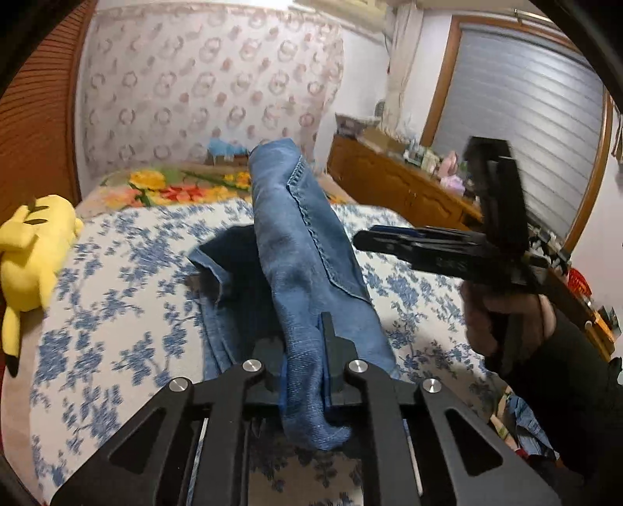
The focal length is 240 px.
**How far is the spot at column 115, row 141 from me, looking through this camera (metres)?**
1.324

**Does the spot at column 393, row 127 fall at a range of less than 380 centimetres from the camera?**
Yes

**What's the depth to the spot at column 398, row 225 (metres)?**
0.551

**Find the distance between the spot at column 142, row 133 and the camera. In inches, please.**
55.4

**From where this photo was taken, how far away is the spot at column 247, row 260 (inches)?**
9.6

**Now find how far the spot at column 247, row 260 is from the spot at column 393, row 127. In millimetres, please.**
2213

